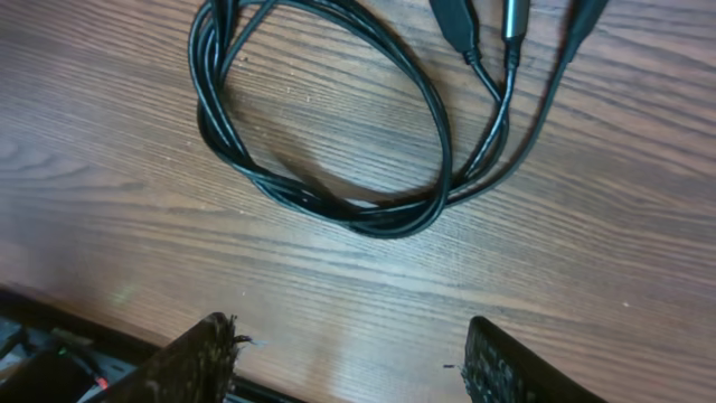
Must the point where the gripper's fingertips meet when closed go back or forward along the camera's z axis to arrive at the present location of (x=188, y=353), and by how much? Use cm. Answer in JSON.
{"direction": "back", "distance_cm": 2.5}

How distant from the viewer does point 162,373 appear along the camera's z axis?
0.062 metres

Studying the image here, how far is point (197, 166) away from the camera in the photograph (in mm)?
255

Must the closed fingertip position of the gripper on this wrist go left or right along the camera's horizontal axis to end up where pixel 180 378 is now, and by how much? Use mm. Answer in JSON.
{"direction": "left", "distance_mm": 31}

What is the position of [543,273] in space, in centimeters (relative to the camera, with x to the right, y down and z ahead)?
(11.8, 4.6, 22.7)

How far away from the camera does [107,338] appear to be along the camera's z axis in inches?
15.16

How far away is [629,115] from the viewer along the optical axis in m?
0.174

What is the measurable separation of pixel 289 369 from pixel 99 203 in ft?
0.735

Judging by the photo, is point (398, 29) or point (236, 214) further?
point (236, 214)

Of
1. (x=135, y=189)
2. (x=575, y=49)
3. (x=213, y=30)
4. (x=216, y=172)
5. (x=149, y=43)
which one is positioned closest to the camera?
(x=575, y=49)

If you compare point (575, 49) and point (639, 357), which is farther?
point (639, 357)

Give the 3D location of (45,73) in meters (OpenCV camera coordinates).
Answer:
(-0.215, -0.088, 0.250)

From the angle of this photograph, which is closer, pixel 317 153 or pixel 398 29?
pixel 398 29

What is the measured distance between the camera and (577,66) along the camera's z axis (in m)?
0.170

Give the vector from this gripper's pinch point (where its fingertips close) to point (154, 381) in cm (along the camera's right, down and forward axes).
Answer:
(-3.3, -0.5, -3.6)

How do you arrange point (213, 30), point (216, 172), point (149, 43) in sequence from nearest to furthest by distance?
point (213, 30) < point (149, 43) < point (216, 172)

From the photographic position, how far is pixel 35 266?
0.373m

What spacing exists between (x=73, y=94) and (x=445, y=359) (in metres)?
0.337

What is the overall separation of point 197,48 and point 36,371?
356 millimetres

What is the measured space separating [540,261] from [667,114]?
10.0 cm

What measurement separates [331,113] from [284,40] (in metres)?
0.047

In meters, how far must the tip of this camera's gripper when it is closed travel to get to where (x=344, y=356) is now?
0.243

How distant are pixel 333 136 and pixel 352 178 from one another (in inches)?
1.15

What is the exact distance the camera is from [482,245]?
0.228 meters

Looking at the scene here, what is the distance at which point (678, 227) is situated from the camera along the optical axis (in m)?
0.193

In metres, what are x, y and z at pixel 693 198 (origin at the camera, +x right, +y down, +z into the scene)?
(0.173, -0.001, 0.184)

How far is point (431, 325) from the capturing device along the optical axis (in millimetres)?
271
